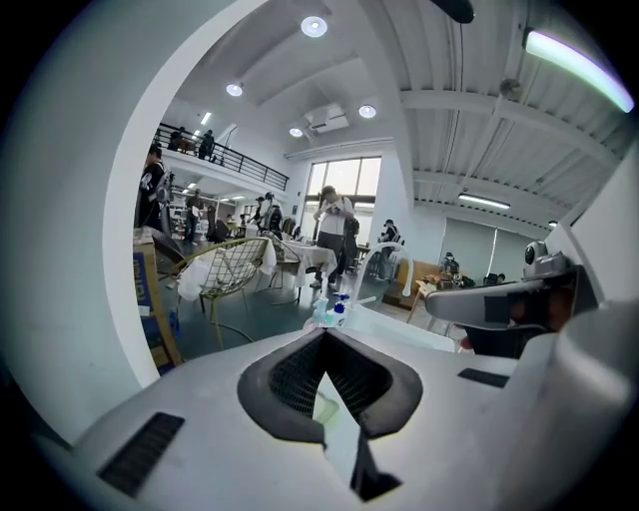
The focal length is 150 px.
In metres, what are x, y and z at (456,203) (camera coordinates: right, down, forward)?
(3.751, -1.453, 3.305)

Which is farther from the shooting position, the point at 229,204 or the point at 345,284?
the point at 229,204

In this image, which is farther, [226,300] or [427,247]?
[427,247]

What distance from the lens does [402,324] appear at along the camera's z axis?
579 millimetres

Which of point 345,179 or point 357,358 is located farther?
point 345,179

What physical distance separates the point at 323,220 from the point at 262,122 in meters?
5.049

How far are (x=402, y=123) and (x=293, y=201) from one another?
5486 millimetres

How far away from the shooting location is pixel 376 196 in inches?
179.76

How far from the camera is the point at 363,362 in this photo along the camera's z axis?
0.210ft

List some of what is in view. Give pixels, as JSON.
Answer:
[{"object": "soap", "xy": [325, 407]}]

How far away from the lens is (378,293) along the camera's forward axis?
109.55 inches

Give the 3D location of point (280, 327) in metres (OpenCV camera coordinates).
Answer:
(-0.373, 0.640, 1.223)

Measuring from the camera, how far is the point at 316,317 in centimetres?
29.7

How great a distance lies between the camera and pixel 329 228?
2230 millimetres

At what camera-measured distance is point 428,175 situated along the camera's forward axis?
2459 millimetres

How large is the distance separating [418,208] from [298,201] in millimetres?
4550

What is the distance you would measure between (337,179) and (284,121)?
2974 millimetres

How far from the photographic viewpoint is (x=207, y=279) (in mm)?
531
